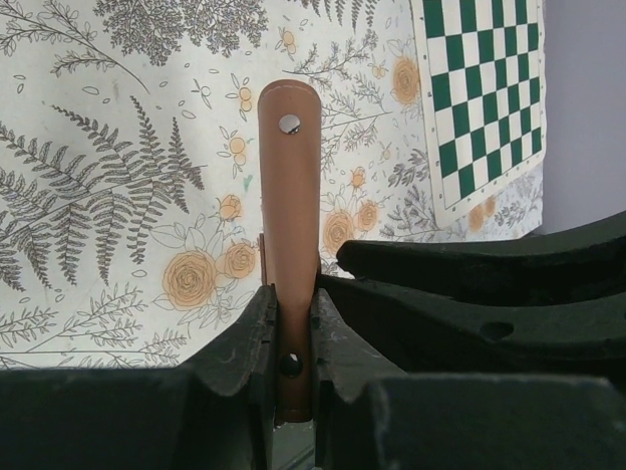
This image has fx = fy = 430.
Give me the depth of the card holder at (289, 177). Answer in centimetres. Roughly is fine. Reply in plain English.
The distance from the camera to the card holder at (289, 177) is 13 cm.

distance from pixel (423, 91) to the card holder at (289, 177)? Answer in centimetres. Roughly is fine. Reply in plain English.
A string stretched from pixel (423, 91) to the card holder at (289, 177) would measure 37 cm.

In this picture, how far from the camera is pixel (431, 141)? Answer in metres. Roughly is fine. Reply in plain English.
Along the camera's viewing axis, pixel (431, 141) is 0.47 m out.

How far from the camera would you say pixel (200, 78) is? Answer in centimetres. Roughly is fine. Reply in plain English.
The z-distance from the camera to pixel (200, 78) is 28 cm.

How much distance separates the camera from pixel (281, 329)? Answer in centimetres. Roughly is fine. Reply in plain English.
Along the camera's viewing axis, pixel (281, 329) is 13 cm out.

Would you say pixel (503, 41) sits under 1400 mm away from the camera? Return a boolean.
True

